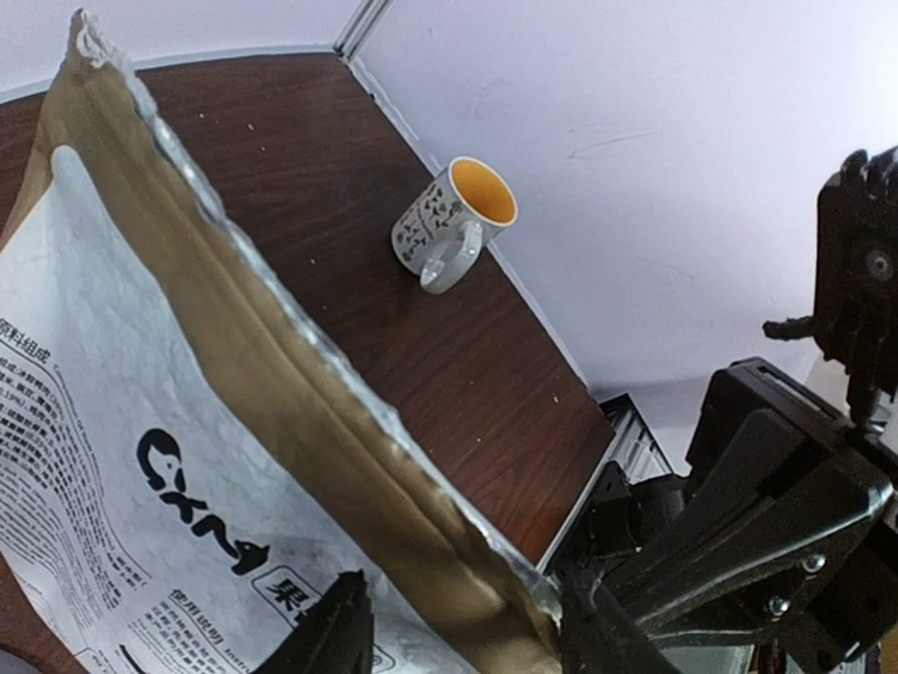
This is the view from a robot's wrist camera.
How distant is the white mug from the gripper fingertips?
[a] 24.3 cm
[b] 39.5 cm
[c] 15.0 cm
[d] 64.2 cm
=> b
